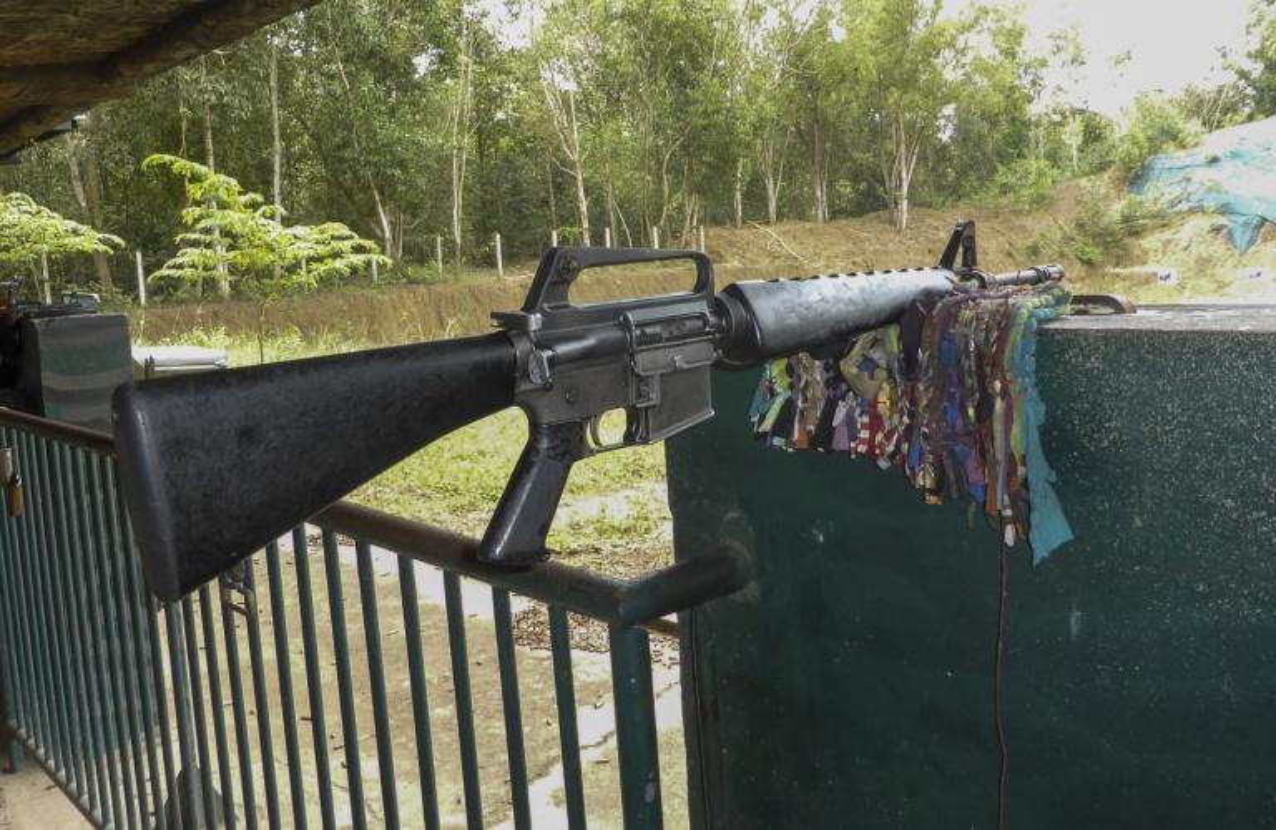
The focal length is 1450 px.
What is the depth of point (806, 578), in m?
1.260
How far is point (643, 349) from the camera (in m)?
1.185
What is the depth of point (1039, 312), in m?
1.171
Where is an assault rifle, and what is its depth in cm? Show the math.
Location: (432, 389)
Endpoints: (127, 495), (1057, 269)
Size in pixels = √((1057 - 127)² + (495 - 269)²) = 957 px
Real size ≈ 76.0 cm
Depth = focal length · real size / size in pixels = 1450 · 76.0 / 957 = 115.2 cm
